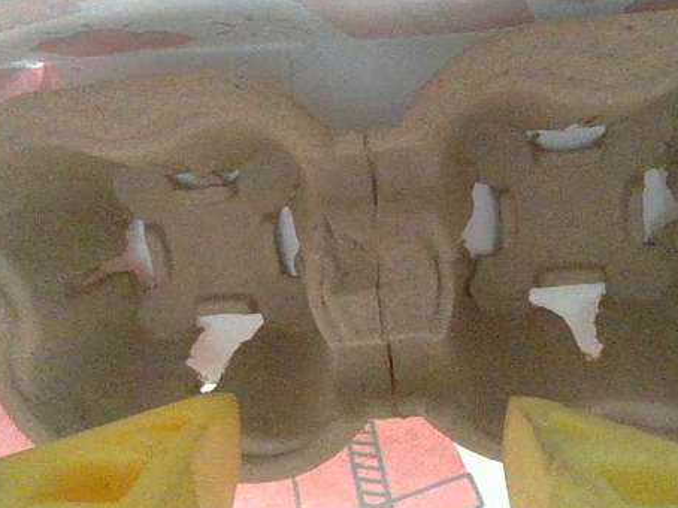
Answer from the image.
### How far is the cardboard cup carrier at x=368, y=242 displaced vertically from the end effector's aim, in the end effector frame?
Up by 0.3 in.

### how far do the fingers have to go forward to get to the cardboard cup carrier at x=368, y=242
1.7 in.

